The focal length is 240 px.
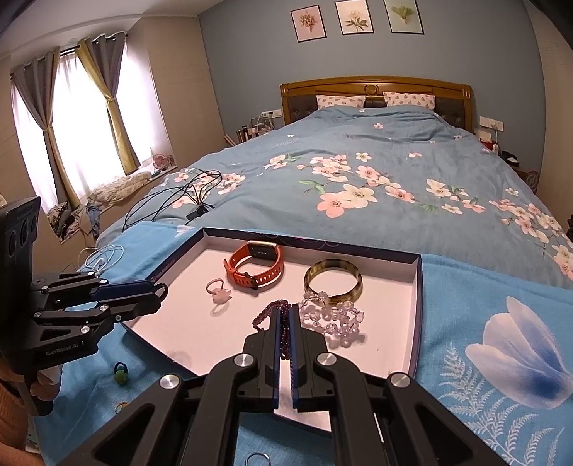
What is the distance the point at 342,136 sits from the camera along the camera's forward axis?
1098 millimetres

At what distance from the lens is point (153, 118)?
2.062m

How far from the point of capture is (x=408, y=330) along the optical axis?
18.0cm

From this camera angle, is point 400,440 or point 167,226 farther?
point 167,226

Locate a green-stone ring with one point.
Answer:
(119,372)

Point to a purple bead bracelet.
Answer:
(269, 315)

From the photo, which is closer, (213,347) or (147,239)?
(213,347)

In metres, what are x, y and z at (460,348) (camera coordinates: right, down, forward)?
(0.155, 0.096, 0.148)

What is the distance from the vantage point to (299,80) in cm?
202.4

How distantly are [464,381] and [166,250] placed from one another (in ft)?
1.383

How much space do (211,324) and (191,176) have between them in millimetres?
992

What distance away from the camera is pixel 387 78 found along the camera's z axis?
1588mm

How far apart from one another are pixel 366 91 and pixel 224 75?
1.665 m

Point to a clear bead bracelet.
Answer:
[330, 317]

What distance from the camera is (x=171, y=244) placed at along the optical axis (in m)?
0.363

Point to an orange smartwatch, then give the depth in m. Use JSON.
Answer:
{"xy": [255, 265], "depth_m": 0.294}

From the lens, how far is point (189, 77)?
2.123 m

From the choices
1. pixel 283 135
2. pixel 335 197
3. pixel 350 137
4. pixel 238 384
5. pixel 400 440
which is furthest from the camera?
pixel 283 135

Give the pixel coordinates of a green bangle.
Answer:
(333,279)

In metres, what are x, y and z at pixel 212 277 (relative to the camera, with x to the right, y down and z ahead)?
(-0.095, 0.056, 0.289)

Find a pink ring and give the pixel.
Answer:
(219,292)

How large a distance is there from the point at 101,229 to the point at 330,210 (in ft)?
6.790

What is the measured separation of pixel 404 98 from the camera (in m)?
1.493
